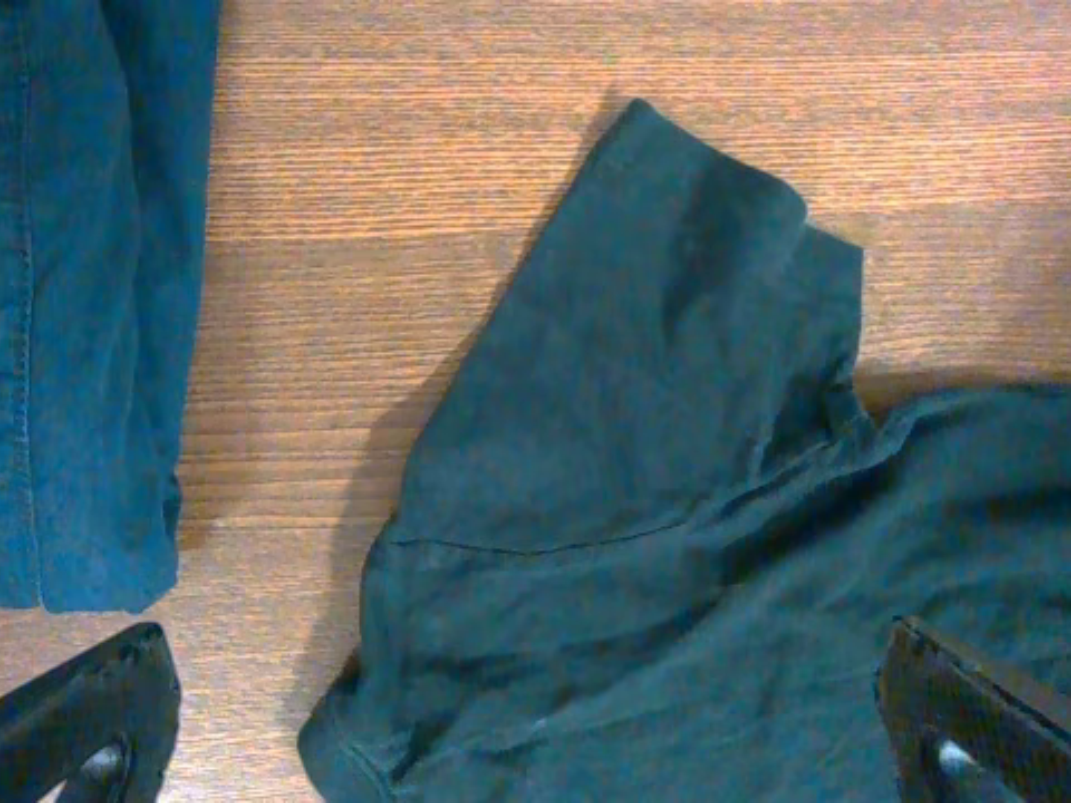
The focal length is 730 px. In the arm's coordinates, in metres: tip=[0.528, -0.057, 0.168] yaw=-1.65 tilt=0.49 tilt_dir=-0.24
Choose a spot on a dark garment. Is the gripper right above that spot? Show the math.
Dark garment: at (668, 536)
Where the gripper would land: (492, 508)
Offset right in the picture ≈ 0.065 m
Offset up in the picture ≈ -0.011 m
Picture right, in the arm's axes = (cos(yaw), sin(yaw)) = (cos(-1.65), sin(-1.65)) = (-0.079, -0.997)
Picture up, in the arm's axes = (-sin(yaw), cos(yaw)) = (0.997, -0.079)
Move = offset right × picture right + offset up × picture up = 0.065 × (-0.079, -0.997) + (-0.011) × (0.997, -0.079) = (-0.016, -0.064) m
Target = tip + move = (0.528, -0.057) + (-0.016, -0.064) = (0.512, -0.121) m
Distance to move = √((-0.016)² + (-0.064)²) = 0.066 m
Lined up (within 0.02 m)? 0.066 ≥ 0.02, so no
